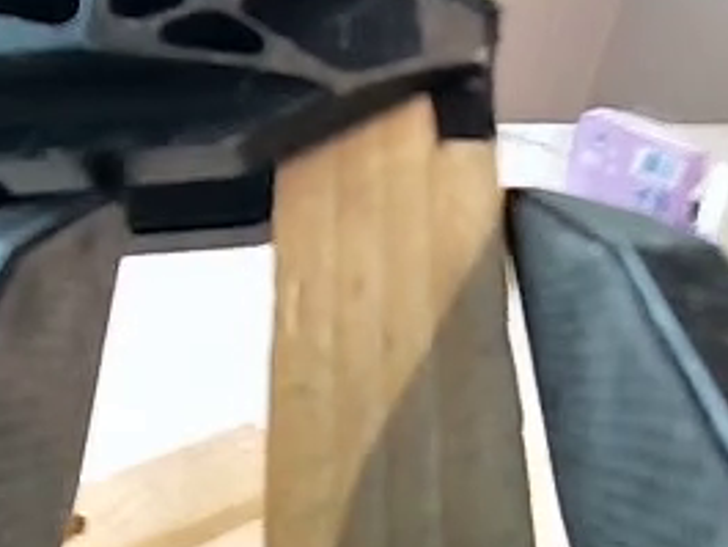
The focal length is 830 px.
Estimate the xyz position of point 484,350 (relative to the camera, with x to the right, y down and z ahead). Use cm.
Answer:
(1.4, 0.9, 10.0)

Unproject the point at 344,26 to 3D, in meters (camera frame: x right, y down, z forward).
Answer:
(-0.002, -0.032, 0.106)

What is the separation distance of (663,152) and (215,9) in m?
0.60

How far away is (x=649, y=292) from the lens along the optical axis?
71 mm

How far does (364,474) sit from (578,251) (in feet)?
0.11

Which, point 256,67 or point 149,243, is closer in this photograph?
point 256,67

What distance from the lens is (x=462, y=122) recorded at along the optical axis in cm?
10.7

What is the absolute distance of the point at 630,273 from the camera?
7.4 cm

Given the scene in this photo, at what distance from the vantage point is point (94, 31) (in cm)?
9.1

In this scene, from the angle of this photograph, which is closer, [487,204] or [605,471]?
[605,471]

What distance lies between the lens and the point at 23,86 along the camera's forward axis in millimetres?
91

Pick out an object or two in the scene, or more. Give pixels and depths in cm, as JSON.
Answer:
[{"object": "wooden leg", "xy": [388, 449], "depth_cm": 9.6}]

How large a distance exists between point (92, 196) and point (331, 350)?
3.3 cm

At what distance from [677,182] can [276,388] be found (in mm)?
602

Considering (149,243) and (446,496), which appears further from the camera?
(149,243)

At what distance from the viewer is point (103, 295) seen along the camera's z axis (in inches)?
3.54

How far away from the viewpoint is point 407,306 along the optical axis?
100mm

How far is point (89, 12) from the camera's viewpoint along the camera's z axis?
0.09 m
